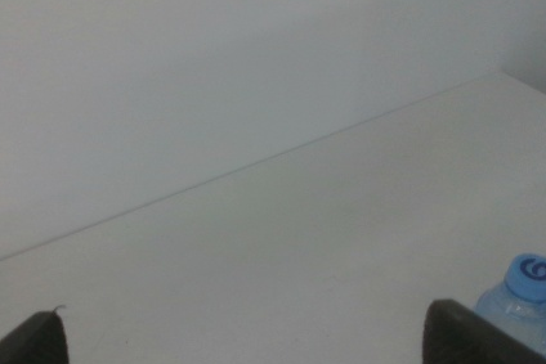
Input: Would moving the gripper 13 centimeters in its pointing direction leave it still before the bottle at (522,305)? (Y/N)
Output: Y
Input: Tell me the sideways distance I'd have to cover to line up with the bottle at (522,305). Roughly is fine.
Output: 22 centimeters right
